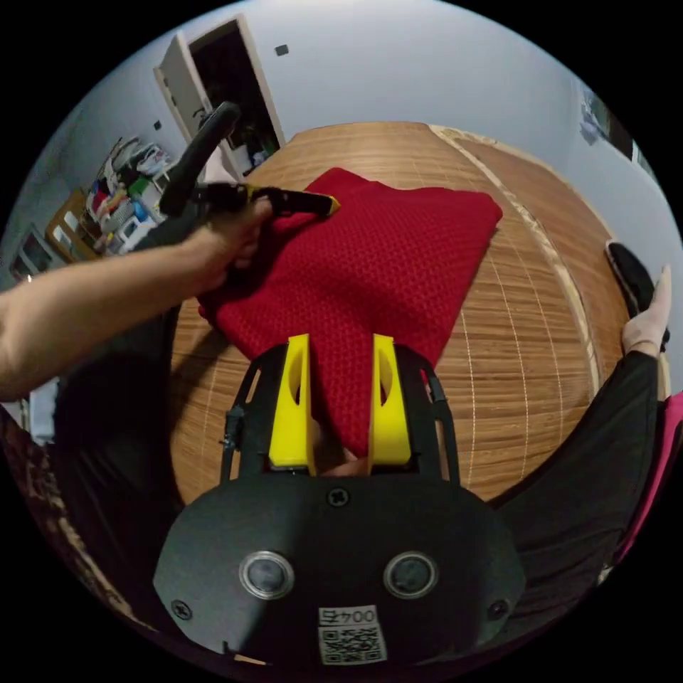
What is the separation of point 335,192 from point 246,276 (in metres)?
0.21

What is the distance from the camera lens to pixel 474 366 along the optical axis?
184mm

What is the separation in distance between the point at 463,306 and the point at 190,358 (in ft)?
1.25

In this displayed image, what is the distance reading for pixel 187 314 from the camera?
0.28m

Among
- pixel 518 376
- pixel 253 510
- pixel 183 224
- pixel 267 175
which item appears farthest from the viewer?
pixel 267 175

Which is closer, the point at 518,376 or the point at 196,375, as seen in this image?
the point at 518,376

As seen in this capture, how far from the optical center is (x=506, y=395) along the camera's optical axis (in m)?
0.16

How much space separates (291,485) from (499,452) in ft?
0.68

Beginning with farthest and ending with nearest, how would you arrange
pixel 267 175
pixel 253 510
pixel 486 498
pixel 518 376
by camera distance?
pixel 267 175 > pixel 518 376 > pixel 486 498 > pixel 253 510

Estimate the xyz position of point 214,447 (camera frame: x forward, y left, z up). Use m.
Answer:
(0.191, 0.156, -0.123)

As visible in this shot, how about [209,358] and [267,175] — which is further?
[267,175]

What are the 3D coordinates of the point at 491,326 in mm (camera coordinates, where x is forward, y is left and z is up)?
(195, -176, 22)

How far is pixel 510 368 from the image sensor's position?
0.17 meters

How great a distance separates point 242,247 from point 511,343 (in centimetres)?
32.7

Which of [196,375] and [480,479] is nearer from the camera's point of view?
[480,479]

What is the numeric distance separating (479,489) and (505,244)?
13.84 inches

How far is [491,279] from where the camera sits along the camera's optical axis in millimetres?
218

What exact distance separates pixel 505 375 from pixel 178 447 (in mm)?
427

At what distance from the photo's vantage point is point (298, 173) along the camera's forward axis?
427mm

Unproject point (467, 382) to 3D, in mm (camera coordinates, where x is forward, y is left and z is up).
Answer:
(179, -128, -38)

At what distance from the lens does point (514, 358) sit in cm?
17.5

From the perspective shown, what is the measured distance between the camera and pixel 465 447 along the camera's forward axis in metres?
0.16

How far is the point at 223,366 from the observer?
8.91 inches
